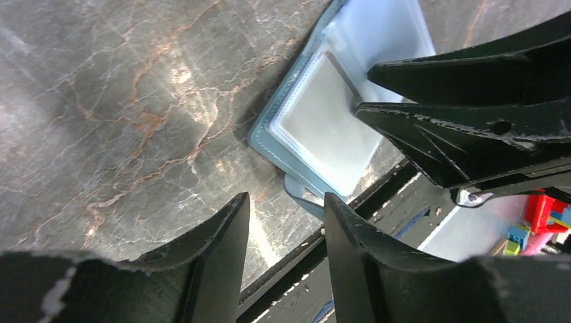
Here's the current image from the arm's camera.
<question>Could you tell me how far to the left or right the wallet is from the fingers in centimeters? Use signs: + is right.</question>
<answer>1.3</answer>
<question>Along the approach direction, how far must the gripper still advance to reach the wallet in centimeters?</question>
<answer>4.2</answer>
